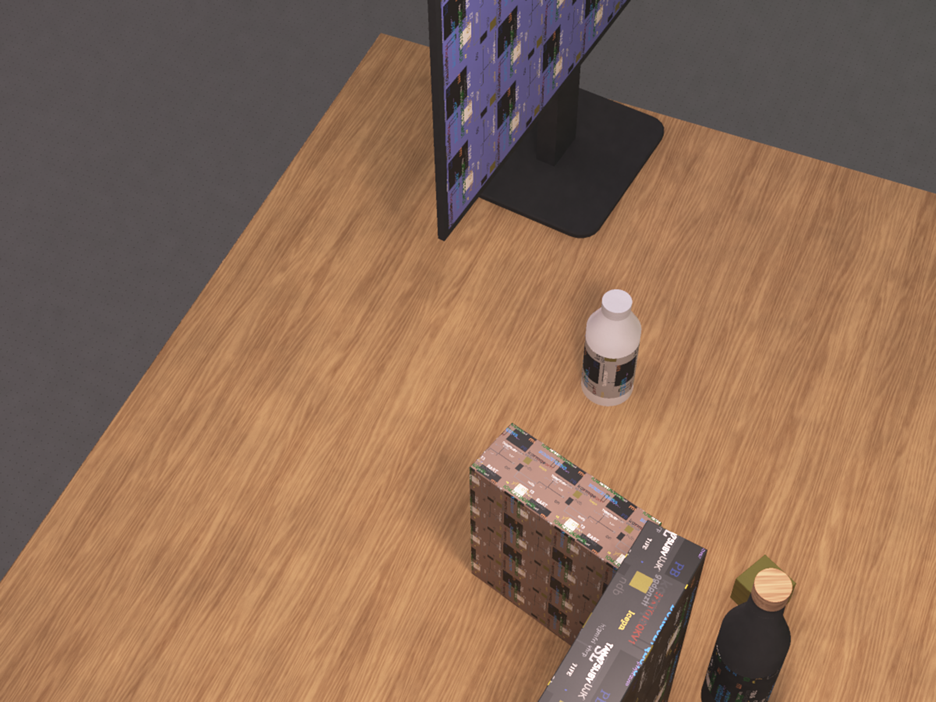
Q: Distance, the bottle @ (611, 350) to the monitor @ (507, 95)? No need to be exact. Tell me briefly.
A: Roughly 0.3 m.
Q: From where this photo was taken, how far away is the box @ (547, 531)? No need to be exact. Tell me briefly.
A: 1.2 m.
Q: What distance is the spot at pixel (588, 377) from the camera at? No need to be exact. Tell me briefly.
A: Estimated at 1.5 m.
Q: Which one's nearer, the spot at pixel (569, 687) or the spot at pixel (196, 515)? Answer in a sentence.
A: That's the spot at pixel (569, 687).
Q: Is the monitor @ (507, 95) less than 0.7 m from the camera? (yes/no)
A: No.
